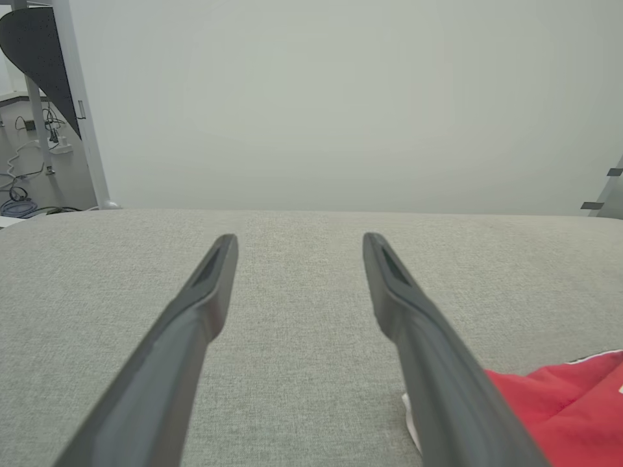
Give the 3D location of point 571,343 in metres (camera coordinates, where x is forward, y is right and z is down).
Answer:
(0.289, 0.228, 0.097)

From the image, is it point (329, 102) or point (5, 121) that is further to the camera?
point (5, 121)

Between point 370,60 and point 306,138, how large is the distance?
0.600ft

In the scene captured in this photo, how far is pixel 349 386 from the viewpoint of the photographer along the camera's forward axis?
0.758ft

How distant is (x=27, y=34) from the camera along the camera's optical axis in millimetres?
888

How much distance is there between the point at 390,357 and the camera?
0.255 metres

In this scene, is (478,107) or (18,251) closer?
(18,251)

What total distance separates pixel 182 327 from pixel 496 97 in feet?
2.490

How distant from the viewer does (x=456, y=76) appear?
0.611m

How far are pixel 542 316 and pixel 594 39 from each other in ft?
2.056

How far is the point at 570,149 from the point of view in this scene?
732 millimetres

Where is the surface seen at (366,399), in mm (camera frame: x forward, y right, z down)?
(225, 38, 115)

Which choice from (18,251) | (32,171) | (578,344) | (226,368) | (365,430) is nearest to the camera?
(365,430)

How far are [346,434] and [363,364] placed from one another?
0.054 meters

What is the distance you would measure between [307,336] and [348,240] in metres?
0.161

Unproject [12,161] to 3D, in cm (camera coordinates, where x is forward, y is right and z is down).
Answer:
(142.9, -152.1, -36.3)

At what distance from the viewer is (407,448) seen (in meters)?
0.203

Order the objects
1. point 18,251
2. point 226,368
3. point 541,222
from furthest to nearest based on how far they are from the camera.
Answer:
point 541,222 > point 18,251 > point 226,368

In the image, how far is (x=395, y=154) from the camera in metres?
0.686

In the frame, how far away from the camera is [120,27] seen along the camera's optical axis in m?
0.494

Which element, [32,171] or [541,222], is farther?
[32,171]

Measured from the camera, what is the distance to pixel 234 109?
59.3 centimetres

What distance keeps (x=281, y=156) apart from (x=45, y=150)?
1270mm
